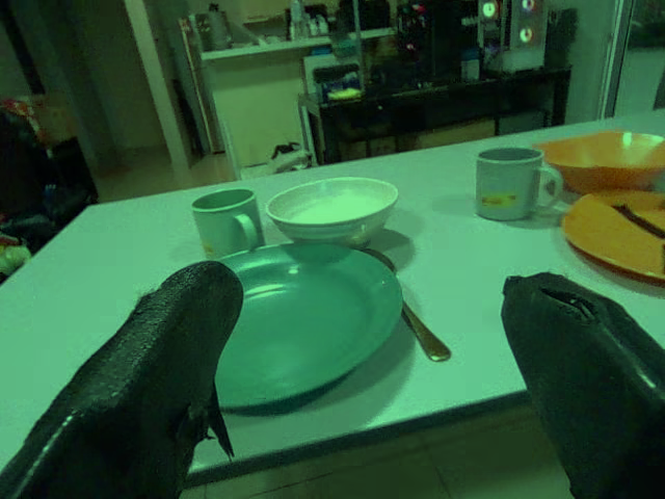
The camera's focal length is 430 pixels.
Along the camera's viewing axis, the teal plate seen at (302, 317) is 38.1 centimetres out.
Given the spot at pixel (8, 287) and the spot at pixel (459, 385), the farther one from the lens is the spot at pixel (8, 287).
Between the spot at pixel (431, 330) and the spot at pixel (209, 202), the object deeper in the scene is the spot at pixel (209, 202).
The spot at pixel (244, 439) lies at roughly 27.0 centimetres from the camera.
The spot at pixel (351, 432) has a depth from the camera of 26.3 centimetres.
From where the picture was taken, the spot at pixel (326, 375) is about 28.5 centimetres away.
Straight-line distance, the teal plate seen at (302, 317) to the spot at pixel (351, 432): 13.5 centimetres.
